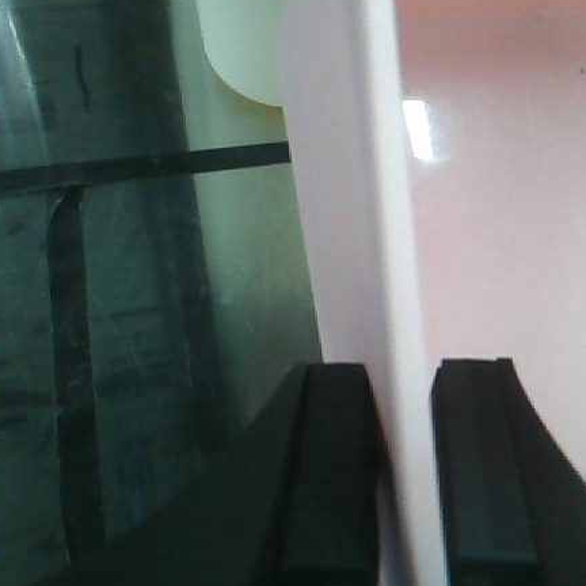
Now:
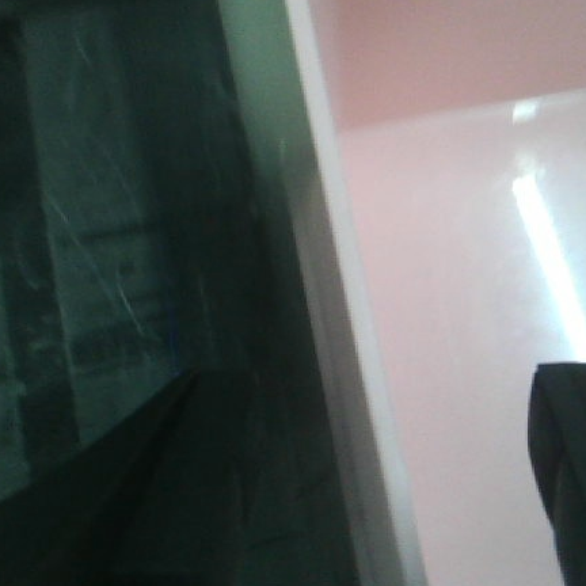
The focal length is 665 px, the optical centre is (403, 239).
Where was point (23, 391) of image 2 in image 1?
[61, 412]
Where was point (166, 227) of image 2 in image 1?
[165, 310]
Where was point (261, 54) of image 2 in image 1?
[234, 209]
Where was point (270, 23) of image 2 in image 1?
[241, 191]
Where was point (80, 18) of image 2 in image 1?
[120, 186]
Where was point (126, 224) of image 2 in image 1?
[140, 308]
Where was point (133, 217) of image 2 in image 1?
[144, 304]
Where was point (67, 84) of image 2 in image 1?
[108, 224]
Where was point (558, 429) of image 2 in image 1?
on the gripper
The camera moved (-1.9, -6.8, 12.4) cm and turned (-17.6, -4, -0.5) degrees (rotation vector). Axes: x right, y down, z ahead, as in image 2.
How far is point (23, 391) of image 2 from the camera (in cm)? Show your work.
In image 1: (61, 412)
Lens distortion: small
Without the rotation = (61, 412) rotated by (17.6, 4, 0.5) degrees = (126, 199)
Shift in y = 199 - 391 = -192 px
Pixels from centre = 199 - 239 = -40 px
Depth = (focal length * move down - pixels from centre * move ahead) / shift = (665 * (-6.8) - (-40) * 12.4) / (-192) = (-4522 - (-496)) / (-192) = -4026 / (-192) = 21.0 cm
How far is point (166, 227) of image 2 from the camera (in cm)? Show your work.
In image 1: (165, 310)
Lens distortion: small
Without the rotation = (165, 310) rotated by (17.6, 4, 0.5) degrees = (214, 102)
Shift in y = 102 - 227 = -125 px
Pixels from centre = 102 - 239 = -137 px
Depth = (focal length * move down - pixels from centre * move ahead) / shift = (665 * (-6.8) - (-137) * 12.4) / (-125) = (-4522 - (-1698.8)) / (-125) = -2823.2 / (-125) = 22.6 cm
